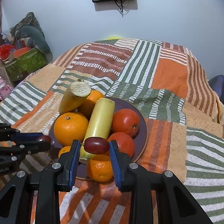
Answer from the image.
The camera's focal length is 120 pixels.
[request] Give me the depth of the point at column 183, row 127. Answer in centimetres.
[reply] Estimated at 21.2 centimetres.
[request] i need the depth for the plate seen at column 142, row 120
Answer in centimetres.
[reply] The depth is 21.8 centimetres.
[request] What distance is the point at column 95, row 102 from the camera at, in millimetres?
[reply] 219 millimetres or so.
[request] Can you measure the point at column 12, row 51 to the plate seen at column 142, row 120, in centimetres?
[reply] My estimate is 153.8 centimetres.
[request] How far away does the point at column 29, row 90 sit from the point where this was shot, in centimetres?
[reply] 32.4 centimetres from the camera.
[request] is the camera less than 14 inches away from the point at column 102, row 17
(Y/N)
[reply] N
